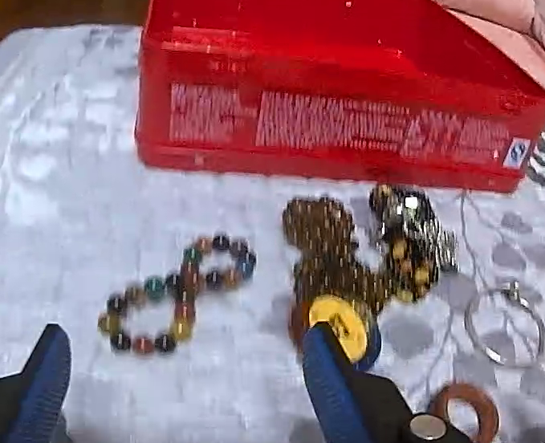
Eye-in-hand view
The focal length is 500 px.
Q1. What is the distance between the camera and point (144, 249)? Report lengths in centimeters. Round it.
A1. about 21 cm

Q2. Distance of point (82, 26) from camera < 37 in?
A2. yes

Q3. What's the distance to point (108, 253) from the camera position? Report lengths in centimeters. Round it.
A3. about 20 cm

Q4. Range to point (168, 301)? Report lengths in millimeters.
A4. about 188 mm

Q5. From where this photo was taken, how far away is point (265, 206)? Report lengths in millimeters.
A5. about 244 mm

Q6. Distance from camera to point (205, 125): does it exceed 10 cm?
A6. yes

